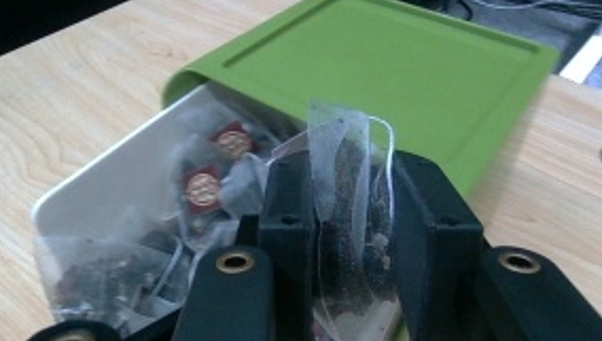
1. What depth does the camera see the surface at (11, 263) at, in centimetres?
Looks like 29.4 centimetres.
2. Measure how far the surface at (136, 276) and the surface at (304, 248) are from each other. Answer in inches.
It comes to 5.3 inches.
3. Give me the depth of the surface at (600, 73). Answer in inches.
Depth: 57.8 inches.
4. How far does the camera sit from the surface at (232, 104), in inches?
Approximately 9.3 inches.
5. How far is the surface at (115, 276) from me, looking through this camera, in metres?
The camera is 0.185 metres from the surface at (115, 276).
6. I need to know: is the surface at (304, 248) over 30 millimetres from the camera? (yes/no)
yes
